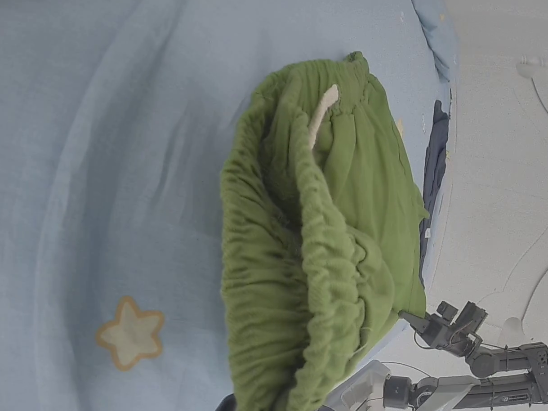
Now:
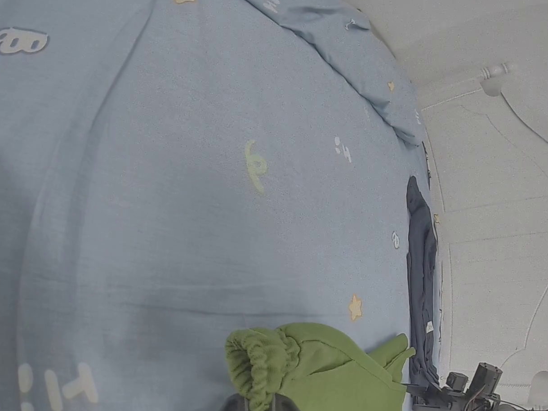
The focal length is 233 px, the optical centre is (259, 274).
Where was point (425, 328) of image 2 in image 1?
[425, 230]
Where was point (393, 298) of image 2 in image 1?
[416, 163]
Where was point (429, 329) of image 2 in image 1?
[427, 235]
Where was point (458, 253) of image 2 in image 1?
[459, 191]
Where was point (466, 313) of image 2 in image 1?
[455, 245]
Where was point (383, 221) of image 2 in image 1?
[419, 97]
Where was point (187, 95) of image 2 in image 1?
out of view
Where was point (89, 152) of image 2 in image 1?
out of view
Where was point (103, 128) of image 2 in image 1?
out of view
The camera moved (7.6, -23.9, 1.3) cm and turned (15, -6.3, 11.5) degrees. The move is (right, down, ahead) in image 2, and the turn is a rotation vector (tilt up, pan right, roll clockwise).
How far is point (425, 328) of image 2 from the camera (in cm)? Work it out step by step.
Match in image 1: (425, 230)
Lens distortion: too large to triangulate
Depth ≈ 57.1 cm
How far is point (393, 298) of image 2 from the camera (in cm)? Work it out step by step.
Match in image 1: (416, 163)
Lens distortion: too large to triangulate
Depth ≈ 41.3 cm
